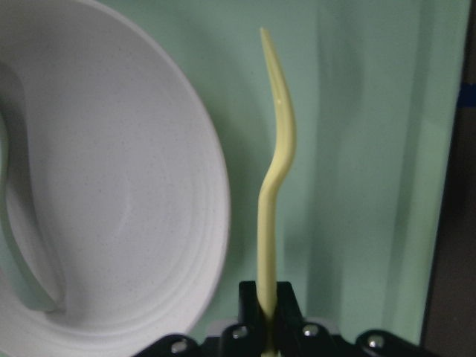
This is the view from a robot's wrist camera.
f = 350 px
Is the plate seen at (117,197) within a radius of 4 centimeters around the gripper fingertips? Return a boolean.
False
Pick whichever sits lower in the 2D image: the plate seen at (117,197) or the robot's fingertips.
The robot's fingertips
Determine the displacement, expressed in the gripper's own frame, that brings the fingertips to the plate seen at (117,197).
7.7 centimeters to the left / 4.6 centimeters up / 2.8 centimeters forward
